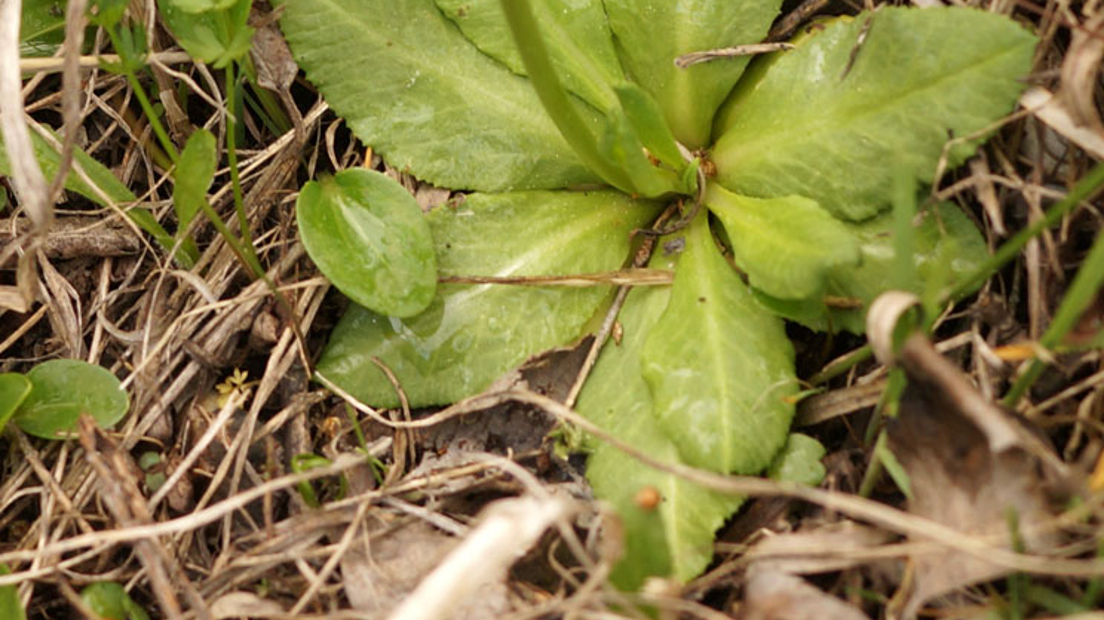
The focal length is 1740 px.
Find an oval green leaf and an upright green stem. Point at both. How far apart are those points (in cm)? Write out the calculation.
Oval green leaf: at (634, 479), depth ≈ 16.9 cm
Upright green stem: at (235, 157), depth ≈ 18.4 cm
Offset in the image plane ≈ 5.2 cm
Depth offset = 18.4 - 16.9 = 1.5 cm
Distance = √(offset in the image plane² + depth offset²) = √(5.2² + 1.5²) = 5.4 cm
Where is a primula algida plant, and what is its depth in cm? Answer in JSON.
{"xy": [646, 153], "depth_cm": 18.9}
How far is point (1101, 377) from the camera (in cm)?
16.1
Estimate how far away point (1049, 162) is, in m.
0.172
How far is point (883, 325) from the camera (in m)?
0.158
